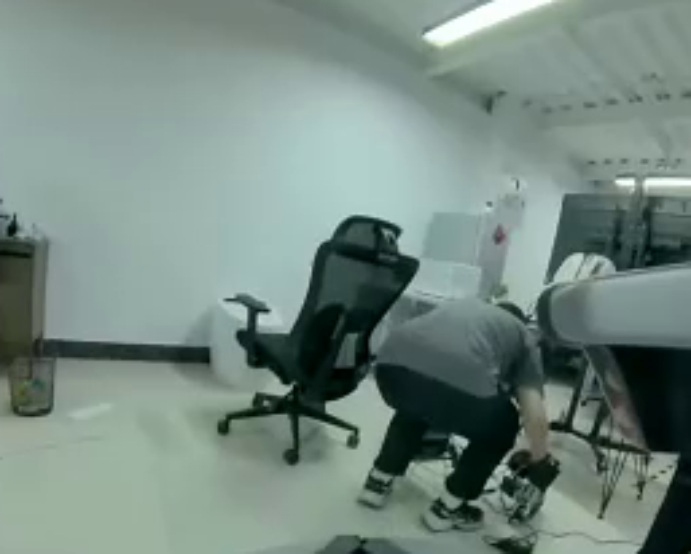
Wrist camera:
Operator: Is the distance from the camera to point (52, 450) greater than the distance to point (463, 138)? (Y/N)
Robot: N
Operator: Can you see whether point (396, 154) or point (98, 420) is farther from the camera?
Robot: point (396, 154)
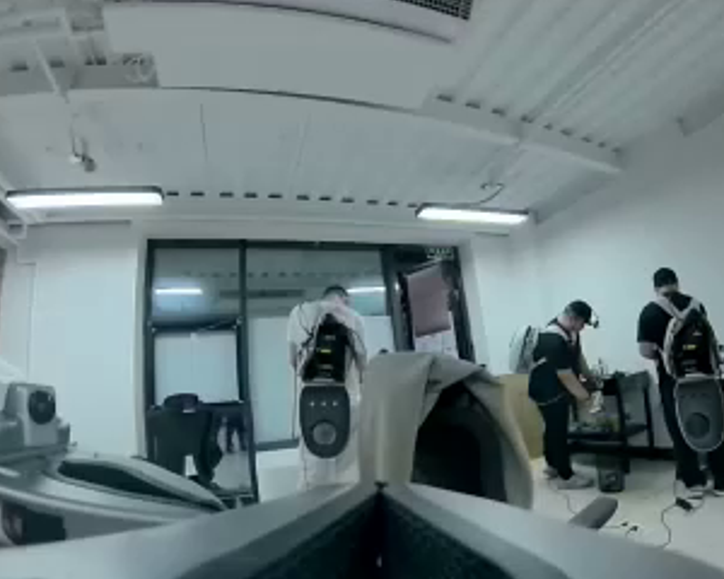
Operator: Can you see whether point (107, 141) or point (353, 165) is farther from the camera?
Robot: point (353, 165)
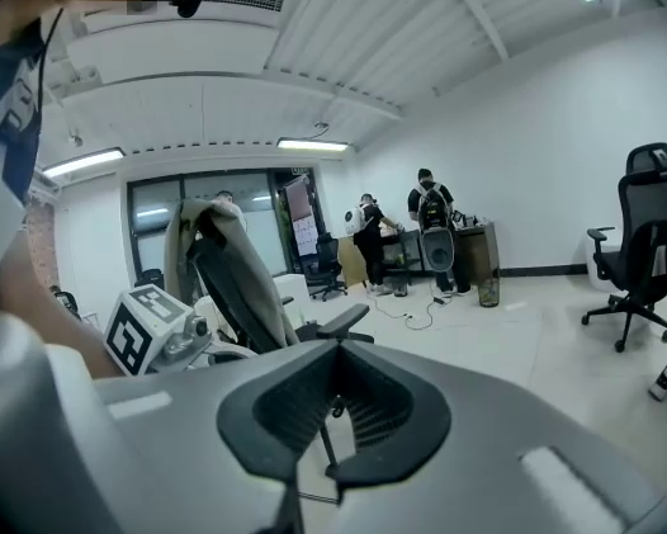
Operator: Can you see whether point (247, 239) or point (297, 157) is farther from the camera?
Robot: point (297, 157)
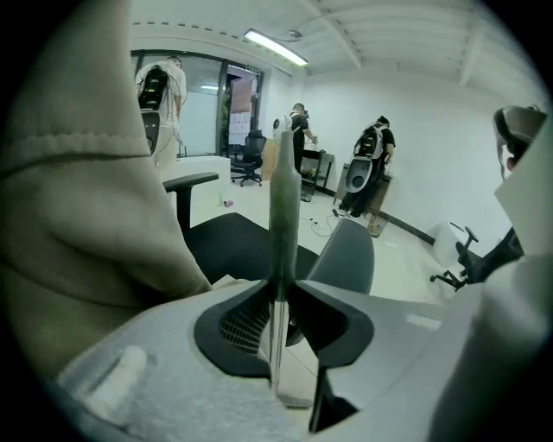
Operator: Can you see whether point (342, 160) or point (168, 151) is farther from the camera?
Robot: point (342, 160)
